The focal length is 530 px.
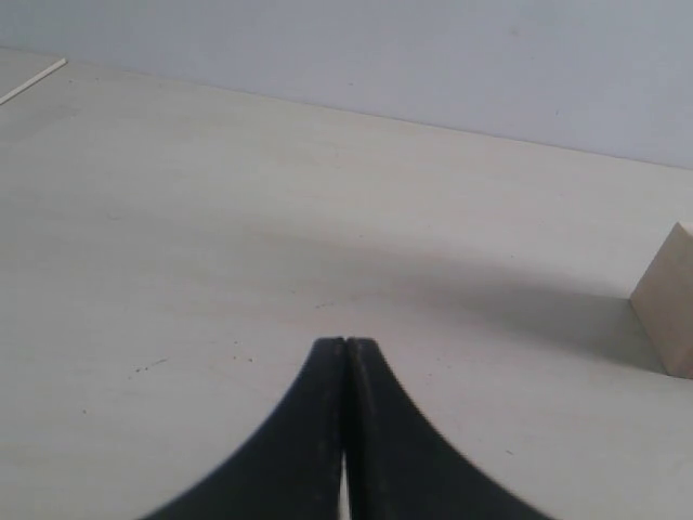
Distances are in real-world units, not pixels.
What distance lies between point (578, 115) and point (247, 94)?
40.4cm

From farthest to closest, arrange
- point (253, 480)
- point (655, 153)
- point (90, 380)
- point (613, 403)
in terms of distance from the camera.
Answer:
point (655, 153), point (613, 403), point (90, 380), point (253, 480)

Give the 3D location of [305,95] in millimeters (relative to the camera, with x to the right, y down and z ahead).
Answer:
(-48, -175, 665)

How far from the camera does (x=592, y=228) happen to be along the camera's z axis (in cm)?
52.4

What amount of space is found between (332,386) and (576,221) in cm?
49.6

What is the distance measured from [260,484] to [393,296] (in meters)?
0.34

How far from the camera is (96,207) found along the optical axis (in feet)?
1.43

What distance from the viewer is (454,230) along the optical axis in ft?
1.59

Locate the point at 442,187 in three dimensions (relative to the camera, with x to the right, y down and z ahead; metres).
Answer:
(0.100, -0.049, 0.547)

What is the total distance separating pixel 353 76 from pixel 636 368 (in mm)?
437

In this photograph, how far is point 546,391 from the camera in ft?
1.14

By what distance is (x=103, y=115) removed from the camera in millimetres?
563

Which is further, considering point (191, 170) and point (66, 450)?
point (191, 170)

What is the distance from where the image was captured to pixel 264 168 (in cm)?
52.6

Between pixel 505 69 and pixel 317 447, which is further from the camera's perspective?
pixel 505 69

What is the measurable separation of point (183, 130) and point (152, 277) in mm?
233

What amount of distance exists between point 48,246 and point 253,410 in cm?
20.5

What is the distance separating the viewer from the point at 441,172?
1.879ft

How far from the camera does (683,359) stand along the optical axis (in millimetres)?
370

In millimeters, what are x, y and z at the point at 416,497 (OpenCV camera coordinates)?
(8, 30, 62)

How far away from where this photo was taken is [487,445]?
1.009 feet

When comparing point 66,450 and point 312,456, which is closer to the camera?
point 312,456

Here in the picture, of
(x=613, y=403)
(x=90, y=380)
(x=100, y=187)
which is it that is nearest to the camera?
(x=90, y=380)
